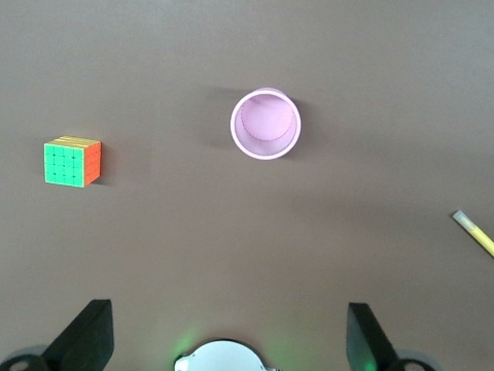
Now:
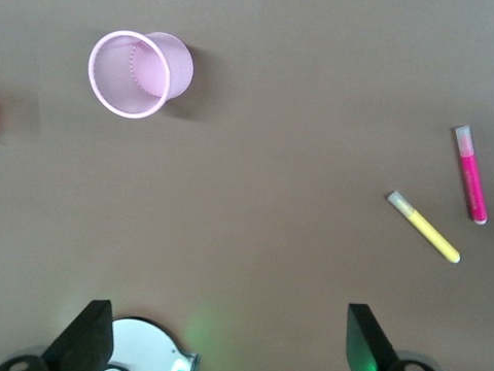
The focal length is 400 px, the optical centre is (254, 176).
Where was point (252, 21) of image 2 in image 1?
[346, 78]
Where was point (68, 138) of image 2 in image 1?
[176, 179]
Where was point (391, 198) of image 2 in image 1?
[456, 216]
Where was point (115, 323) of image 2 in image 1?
[211, 344]
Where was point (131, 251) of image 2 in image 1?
[225, 278]
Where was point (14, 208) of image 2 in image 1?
[116, 244]
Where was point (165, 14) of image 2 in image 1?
[273, 74]
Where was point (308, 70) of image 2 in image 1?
[390, 116]
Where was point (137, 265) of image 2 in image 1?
[230, 290]
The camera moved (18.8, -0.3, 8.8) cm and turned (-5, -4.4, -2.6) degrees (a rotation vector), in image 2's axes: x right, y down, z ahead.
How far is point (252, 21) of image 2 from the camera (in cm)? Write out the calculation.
Same point in image 1: (346, 78)
Lens distortion: small
Without the rotation = (346, 78) rotated by (5, 4.4, 2.6) degrees = (387, 43)
Disparity in x = 387 - 252 = 135 px
Pixels from centre = 387 - 254 = 133 px
Depth = (focal length · move right - pixels from centre · move ahead) / disparity = (400 · 18.8 - 133 · 8.8) / 135 = (7520 - 1170.4) / 135 = 6349.6 / 135 = 47.0 cm
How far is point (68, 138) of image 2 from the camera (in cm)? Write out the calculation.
Same point in image 1: (176, 179)
Lens distortion: small
Without the rotation = (176, 179) rotated by (5, 4.4, 2.6) degrees = (208, 141)
Disparity in x = 208 - 68 = 140 px
Pixels from centre = 208 - 254 = -46 px
Depth = (focal length · move right - pixels from centre · move ahead) / disparity = (400 · 18.8 - (-46) · 8.8) / 140 = (7520 - (-404.8)) / 140 = 7924.8 / 140 = 56.6 cm
